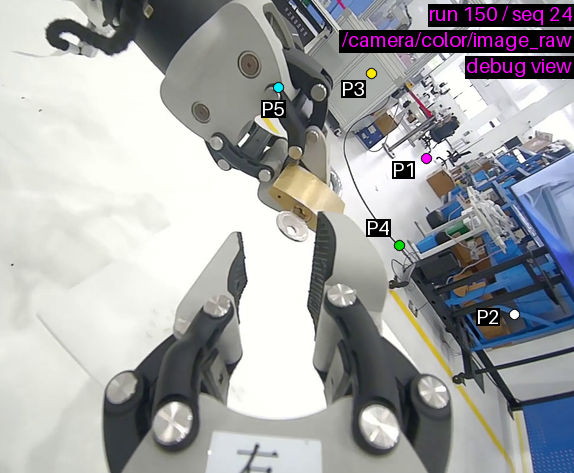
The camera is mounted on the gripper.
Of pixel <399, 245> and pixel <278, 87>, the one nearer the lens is pixel <278, 87>.
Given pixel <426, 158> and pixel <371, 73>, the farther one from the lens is pixel <426, 158>.
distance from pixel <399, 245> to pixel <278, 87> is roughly 10.1 feet
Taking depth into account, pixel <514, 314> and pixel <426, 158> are 16.6 feet apart.
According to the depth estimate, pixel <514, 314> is 8.2 feet from the camera.
